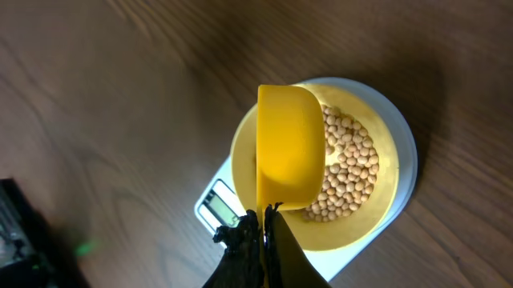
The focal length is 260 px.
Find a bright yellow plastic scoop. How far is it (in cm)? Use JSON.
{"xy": [289, 122], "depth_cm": 11.7}
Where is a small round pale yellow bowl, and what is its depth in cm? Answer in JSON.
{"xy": [326, 236], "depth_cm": 19.3}
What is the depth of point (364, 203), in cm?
20.1
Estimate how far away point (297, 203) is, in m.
0.116
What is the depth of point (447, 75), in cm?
21.9
